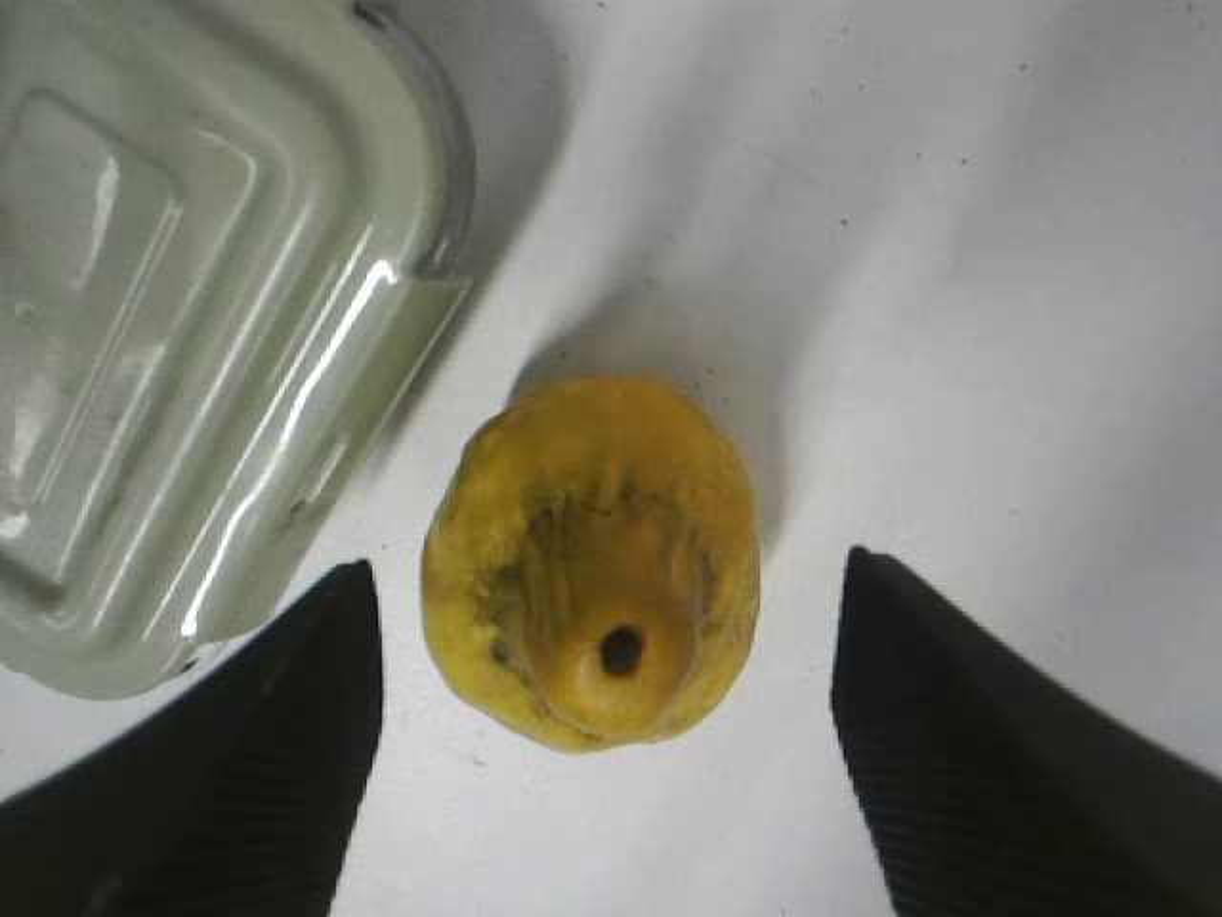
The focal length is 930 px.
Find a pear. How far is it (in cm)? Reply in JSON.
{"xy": [594, 554], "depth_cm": 13.7}
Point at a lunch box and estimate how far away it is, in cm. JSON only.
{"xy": [174, 287], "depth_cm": 15.2}
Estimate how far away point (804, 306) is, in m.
0.198
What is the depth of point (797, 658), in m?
0.220
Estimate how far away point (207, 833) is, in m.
0.071
